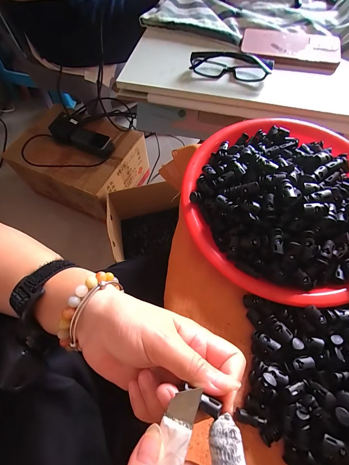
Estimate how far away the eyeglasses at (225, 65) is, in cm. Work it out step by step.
Edges: (190, 61), (272, 70)
True span ≈ 14.1 cm
Apparent span = √((272 − 190)² + (70 − 61)²) = 82 px
Focal length ≈ 240 px
Depth = focal length × true span / apparent span = 240 × 14.1 / 82 = 41.3 cm
